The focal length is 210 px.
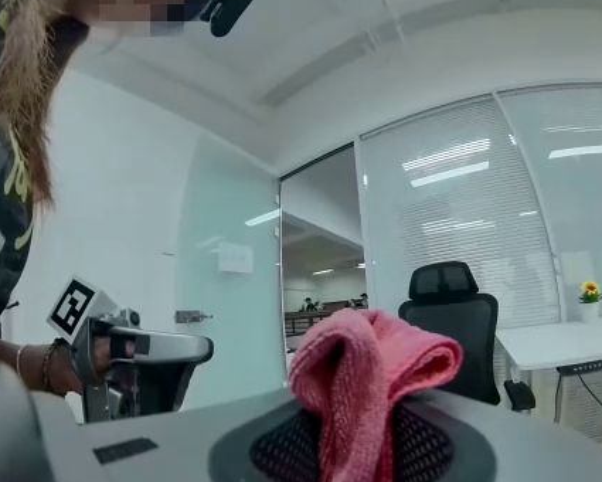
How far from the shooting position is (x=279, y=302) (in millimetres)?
1885

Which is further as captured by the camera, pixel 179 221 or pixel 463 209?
pixel 179 221

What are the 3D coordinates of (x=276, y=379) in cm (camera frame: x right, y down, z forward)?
(-25.5, 113.8, 160.5)

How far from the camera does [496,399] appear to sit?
1.741 feet

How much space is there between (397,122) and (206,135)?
1.524 m

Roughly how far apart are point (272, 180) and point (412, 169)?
137.1cm

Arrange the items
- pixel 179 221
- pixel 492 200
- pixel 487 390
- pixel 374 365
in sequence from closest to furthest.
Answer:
1. pixel 374 365
2. pixel 487 390
3. pixel 492 200
4. pixel 179 221

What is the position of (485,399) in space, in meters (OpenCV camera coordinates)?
(0.807, 0.715, 0.567)

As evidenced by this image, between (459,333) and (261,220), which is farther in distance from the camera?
(261,220)

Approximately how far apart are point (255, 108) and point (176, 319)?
2.343m

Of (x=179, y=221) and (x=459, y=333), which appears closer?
(x=459, y=333)

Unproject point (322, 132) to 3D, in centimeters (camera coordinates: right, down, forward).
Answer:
(16.3, -102.4, 196.8)

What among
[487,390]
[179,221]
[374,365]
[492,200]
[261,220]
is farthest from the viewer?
[261,220]

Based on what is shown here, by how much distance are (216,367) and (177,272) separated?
66.7 cm

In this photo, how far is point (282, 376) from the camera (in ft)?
5.438

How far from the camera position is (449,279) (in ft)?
2.850

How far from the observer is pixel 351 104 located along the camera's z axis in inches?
71.62

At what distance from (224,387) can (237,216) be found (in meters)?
1.283

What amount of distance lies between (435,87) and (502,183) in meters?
0.964

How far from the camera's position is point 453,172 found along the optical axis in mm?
1103

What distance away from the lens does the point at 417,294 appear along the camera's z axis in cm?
95.2

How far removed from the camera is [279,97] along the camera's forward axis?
2520mm

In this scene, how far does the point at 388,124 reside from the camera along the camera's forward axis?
4.922ft
